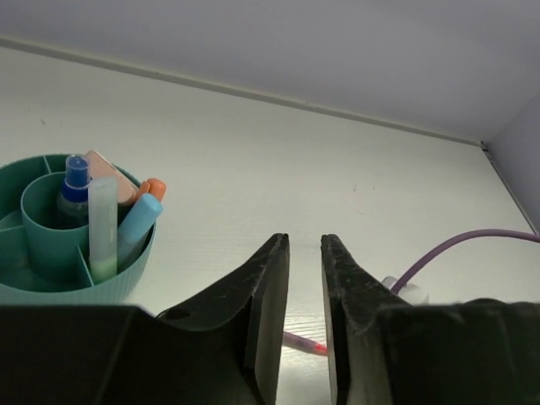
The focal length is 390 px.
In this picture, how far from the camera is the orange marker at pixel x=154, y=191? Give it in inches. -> 14.1
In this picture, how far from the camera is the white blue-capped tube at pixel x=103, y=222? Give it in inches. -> 12.2
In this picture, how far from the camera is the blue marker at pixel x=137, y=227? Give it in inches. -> 13.3
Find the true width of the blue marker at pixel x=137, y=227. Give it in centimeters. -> 2.4
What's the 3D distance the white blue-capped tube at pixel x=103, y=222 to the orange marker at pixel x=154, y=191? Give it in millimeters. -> 59
